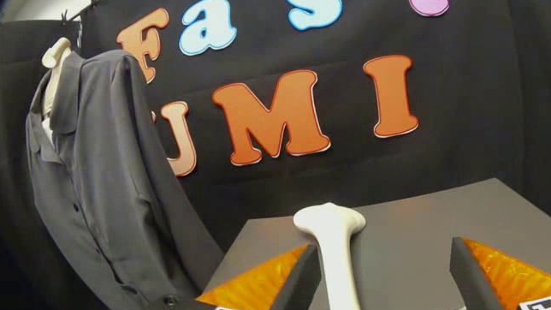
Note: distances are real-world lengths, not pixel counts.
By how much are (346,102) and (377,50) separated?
0.793ft

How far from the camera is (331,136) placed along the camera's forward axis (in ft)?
3.236

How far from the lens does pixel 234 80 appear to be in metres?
0.978

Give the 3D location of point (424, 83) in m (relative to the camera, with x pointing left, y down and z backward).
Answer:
(-0.532, -0.304, -0.885)

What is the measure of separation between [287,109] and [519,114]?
95.4 centimetres

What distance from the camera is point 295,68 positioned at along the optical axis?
936 millimetres

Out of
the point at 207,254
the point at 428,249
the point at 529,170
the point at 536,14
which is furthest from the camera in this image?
the point at 529,170

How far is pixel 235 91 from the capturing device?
0.987 m

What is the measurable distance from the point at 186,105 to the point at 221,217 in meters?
0.520

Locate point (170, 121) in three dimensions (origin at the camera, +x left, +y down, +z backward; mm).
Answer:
(429, -137, -1060)

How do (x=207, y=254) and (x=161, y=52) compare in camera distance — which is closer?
(x=207, y=254)

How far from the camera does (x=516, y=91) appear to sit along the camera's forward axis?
2.601 ft

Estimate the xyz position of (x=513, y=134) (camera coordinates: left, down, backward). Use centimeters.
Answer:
(-96.3, -8.3, -84.4)

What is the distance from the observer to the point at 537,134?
0.749 metres

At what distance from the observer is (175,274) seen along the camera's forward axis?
40.1 cm

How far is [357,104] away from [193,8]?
30.93 inches

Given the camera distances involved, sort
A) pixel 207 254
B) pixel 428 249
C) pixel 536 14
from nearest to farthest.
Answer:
1. pixel 428 249
2. pixel 207 254
3. pixel 536 14

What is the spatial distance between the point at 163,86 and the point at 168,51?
151 mm

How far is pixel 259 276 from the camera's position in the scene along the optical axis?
12.5 centimetres

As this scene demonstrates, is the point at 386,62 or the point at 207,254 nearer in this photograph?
the point at 207,254

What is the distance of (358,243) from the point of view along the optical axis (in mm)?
409

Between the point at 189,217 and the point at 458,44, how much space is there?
107.4 centimetres
